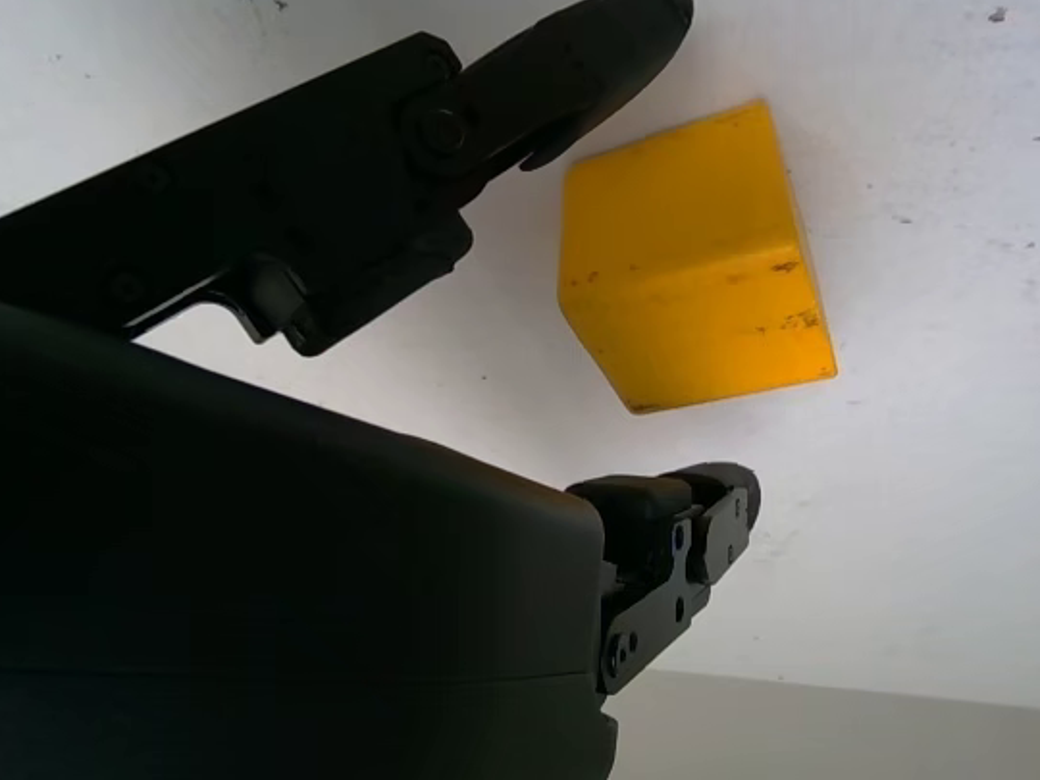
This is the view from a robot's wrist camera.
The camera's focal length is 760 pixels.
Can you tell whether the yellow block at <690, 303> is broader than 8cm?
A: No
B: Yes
A
